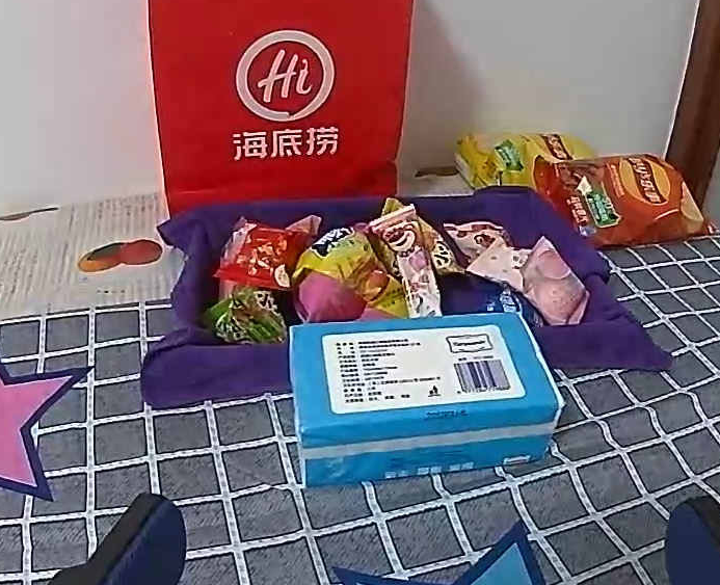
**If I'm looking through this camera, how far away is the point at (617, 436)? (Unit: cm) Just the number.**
40.6

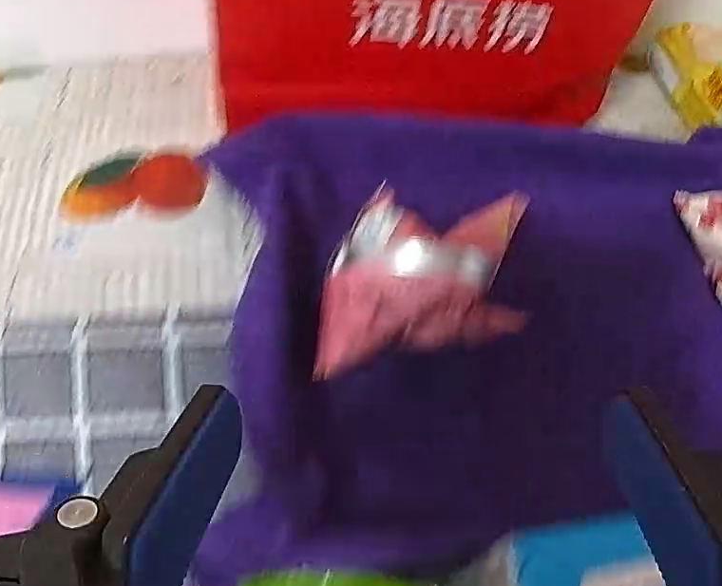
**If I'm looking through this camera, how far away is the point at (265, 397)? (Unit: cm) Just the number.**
20.5

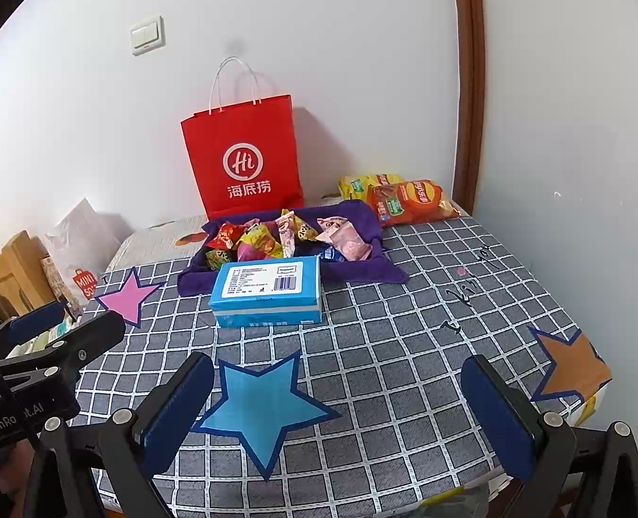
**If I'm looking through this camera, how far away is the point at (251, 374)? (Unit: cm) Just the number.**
34.4

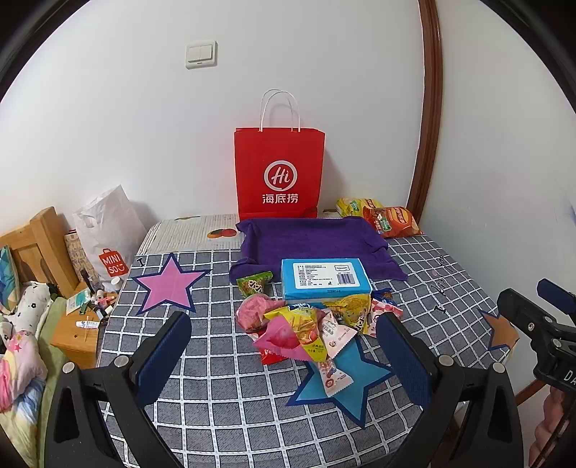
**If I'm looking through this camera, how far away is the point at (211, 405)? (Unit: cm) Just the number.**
23.1

